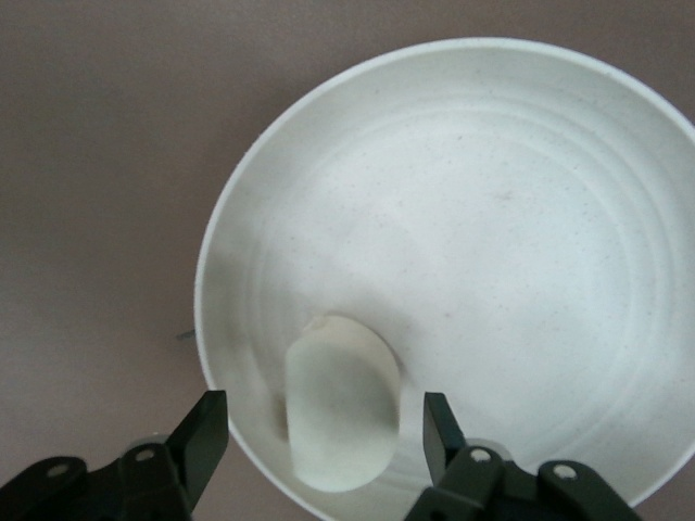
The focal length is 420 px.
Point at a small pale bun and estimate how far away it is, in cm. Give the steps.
Location: (339, 418)
Edge pixels: (343, 316), (343, 492)
Span in the image = 492 − 316 = 176 px
True span ≈ 6.9 cm
Depth = focal length × true span ÷ span in the image = 420 × 6.9 ÷ 176 = 16.5 cm
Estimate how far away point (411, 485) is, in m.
0.190
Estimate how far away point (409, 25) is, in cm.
15.3
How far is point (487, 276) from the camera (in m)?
0.167
